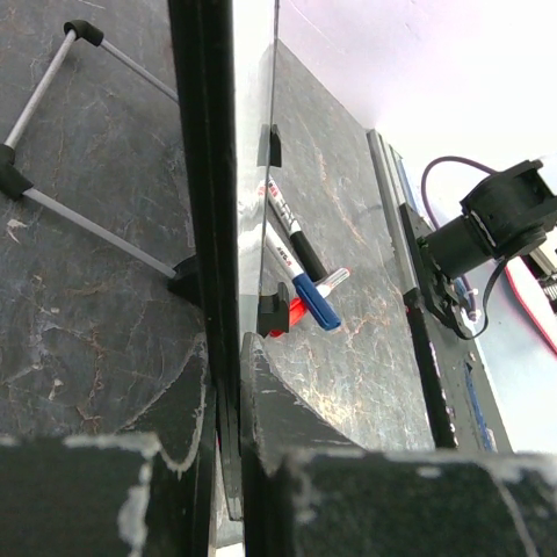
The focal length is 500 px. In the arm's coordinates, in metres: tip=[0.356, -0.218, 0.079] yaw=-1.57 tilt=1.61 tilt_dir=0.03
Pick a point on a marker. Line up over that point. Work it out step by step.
Marker: at (323, 313)
Where the gripper would land: (107, 432)
Offset right in the image ≈ 0.127 m
Offset up in the image ≈ 0.115 m
Image right, in the arm's axes = (cos(yaw), sin(yaw)) = (cos(-1.57), sin(-1.57)) = (0.001, -1.000)
Image up, in the arm's axes = (-sin(yaw), cos(yaw)) = (1.000, 0.001)
Move = offset right × image right + offset up × image up = 0.127 × (0.001, -1.000) + 0.115 × (1.000, 0.001) = (0.115, -0.127) m
Goal = tip + move = (0.356, -0.218) + (0.115, -0.127) = (0.471, -0.345) m
Length of the move = √(0.115² + (-0.127)²) = 0.171 m
Lined up to begin with (within 0.02 m)? 0.171 ≥ 0.02, so no
